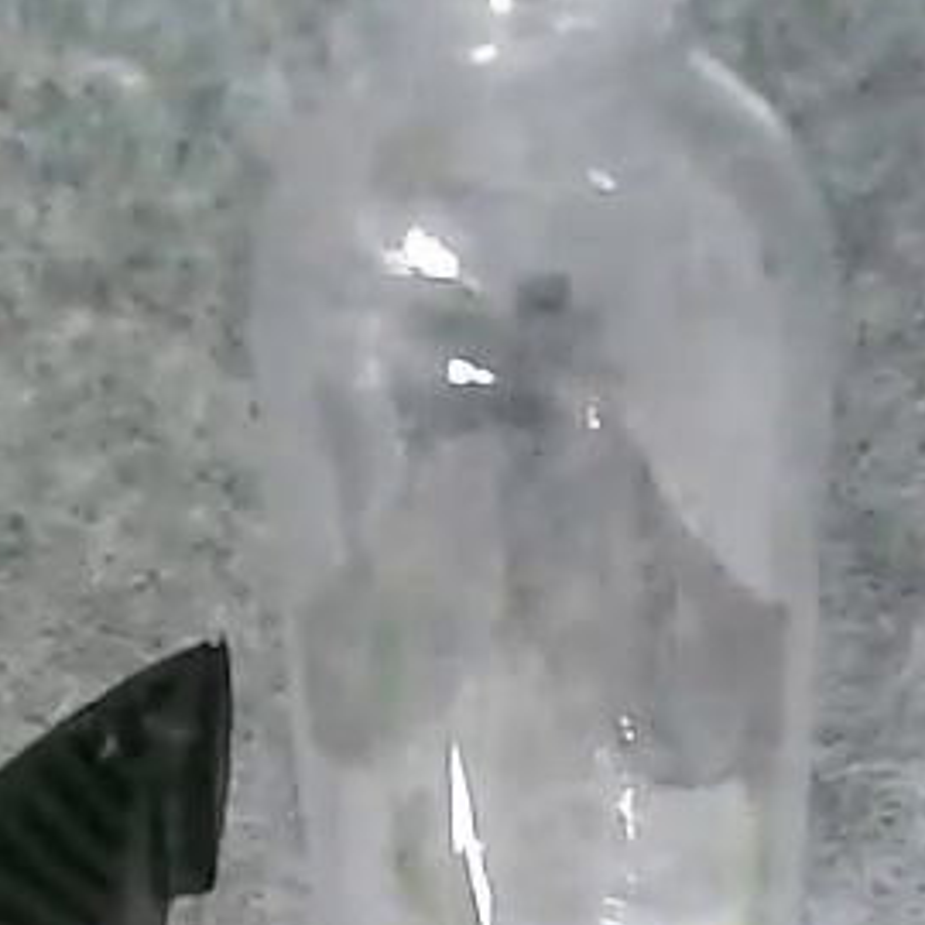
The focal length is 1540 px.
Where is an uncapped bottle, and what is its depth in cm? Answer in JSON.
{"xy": [536, 491], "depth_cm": 12.7}
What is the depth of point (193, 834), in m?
0.119
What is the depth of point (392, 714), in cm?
14.2
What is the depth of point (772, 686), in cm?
14.6
